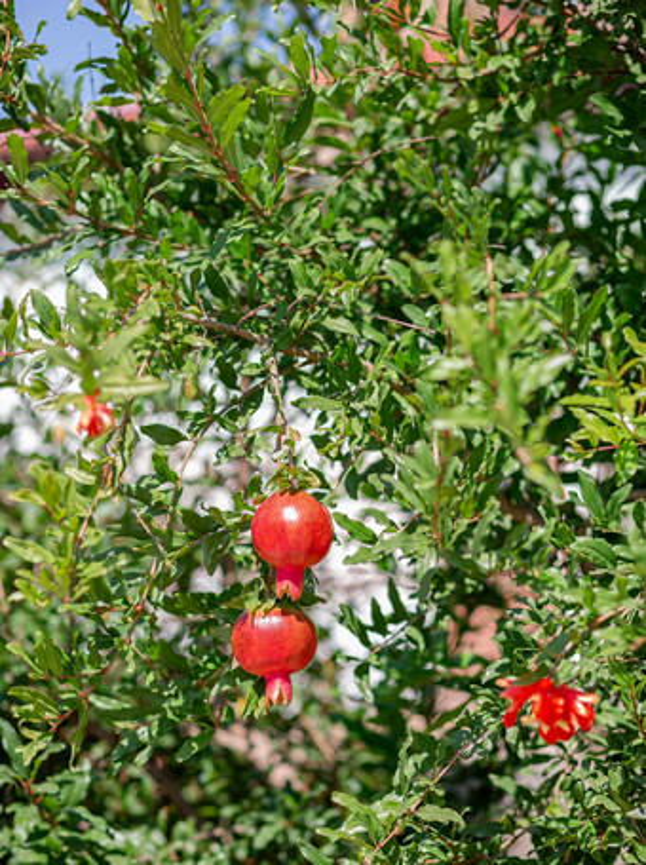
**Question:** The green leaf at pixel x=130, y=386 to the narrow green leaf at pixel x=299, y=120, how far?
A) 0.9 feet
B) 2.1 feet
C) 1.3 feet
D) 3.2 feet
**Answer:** C)

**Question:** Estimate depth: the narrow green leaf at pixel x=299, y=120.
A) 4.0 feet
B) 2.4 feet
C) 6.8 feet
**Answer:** A)

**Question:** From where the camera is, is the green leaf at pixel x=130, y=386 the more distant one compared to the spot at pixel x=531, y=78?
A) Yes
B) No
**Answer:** B)

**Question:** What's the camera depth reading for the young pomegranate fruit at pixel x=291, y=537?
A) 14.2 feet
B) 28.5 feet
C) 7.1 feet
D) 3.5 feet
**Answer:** D)

